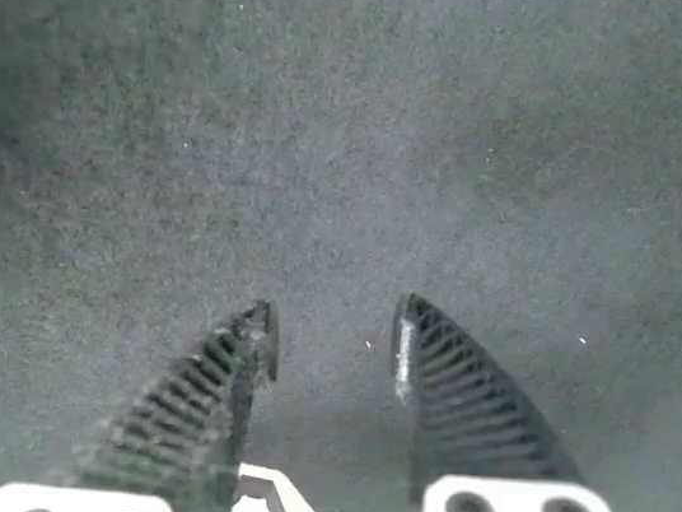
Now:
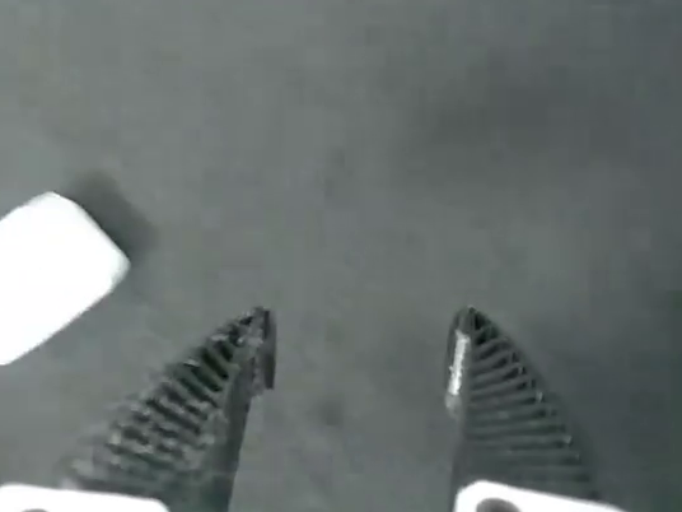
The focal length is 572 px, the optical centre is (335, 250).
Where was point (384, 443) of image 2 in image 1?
[367, 11]
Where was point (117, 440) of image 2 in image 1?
on the gripper
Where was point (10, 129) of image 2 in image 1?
out of view
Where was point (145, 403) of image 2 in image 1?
on the gripper
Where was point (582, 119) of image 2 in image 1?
out of view
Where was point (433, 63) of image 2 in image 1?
out of view
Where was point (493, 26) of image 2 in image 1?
out of view
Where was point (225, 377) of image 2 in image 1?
on the gripper
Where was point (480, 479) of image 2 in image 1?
on the gripper
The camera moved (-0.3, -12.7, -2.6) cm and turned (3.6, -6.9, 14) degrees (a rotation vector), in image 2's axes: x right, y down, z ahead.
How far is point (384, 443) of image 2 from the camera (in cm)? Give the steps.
Same point in image 1: (367, 11)
Lens distortion: small
Corrected for the turn = (367, 11) rotated by (-3.6, 6.9, -14) degrees = (381, 41)
Parallax in y = 41 - 443 = -402 px
Pixels from centre = 41 - 250 = -209 px
Depth = (focal length × move down - pixels from centre × move ahead) / parallax = (572 × (-12.7) - (-209) × (-2.6)) / (-402) = (-7264.4 - 543.4) / (-402) = -7807.8 / (-402) = 19.4 cm
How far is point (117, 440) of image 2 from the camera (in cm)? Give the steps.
Same point in image 1: it moves with the camera, so can't triangulate
Depth by eye ≈ 9.0 cm
